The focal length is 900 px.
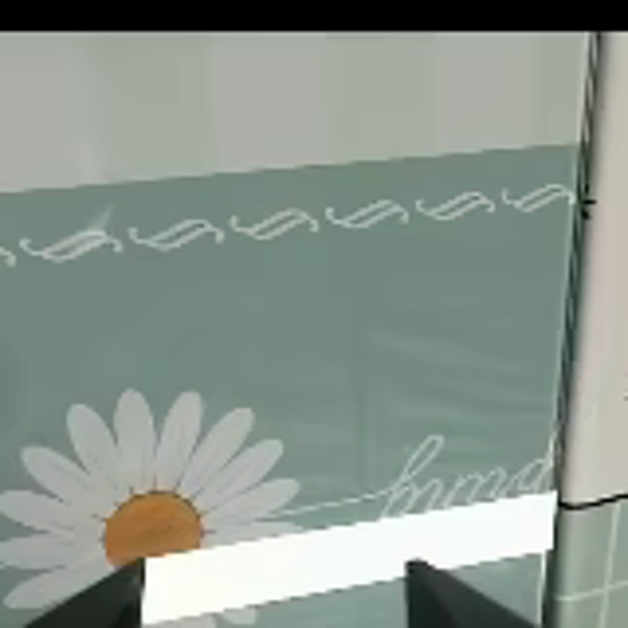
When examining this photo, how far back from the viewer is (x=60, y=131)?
0.298 metres

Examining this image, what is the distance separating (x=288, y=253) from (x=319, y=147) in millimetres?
39

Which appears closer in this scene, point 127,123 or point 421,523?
point 127,123

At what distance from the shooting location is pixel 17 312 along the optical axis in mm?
309

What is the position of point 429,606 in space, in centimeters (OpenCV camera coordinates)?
(2.2, 5.6, 17.0)

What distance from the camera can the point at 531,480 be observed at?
0.410 m

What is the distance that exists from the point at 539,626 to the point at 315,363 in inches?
7.66

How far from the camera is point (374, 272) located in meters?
0.353

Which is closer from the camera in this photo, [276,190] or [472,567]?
[276,190]

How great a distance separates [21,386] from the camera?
316 millimetres

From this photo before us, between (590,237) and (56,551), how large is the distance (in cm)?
24.9

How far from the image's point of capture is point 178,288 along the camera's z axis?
1.071ft

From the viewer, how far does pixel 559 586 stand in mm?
431

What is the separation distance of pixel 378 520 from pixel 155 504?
0.101 meters

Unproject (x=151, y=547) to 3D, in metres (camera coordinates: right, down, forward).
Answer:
(-0.065, 0.094, 0.352)

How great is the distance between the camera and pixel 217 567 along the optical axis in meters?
0.366

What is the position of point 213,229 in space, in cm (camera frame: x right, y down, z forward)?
(-3.6, -3.0, 32.5)

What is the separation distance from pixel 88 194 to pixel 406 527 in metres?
0.199

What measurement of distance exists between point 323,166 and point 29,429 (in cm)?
14.4

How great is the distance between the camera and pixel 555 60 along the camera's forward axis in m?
0.355
